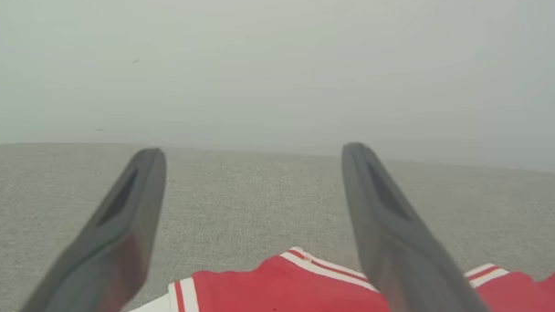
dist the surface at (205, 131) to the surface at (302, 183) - 257 mm.
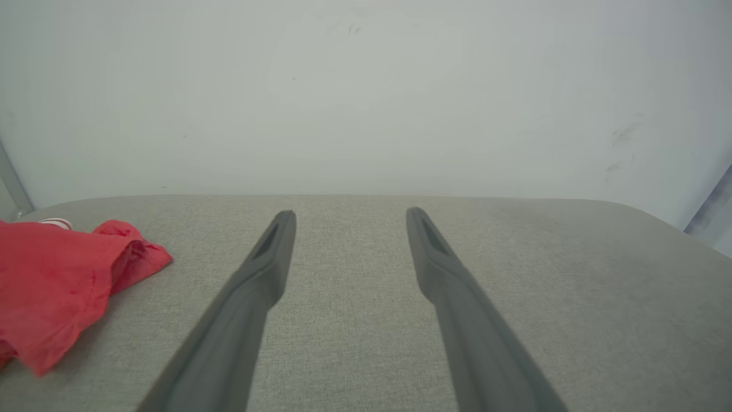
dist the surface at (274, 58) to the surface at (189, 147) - 240 mm.
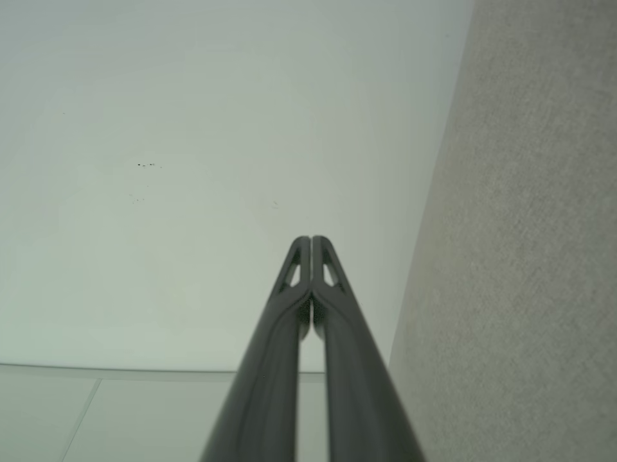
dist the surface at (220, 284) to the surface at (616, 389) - 718 mm.
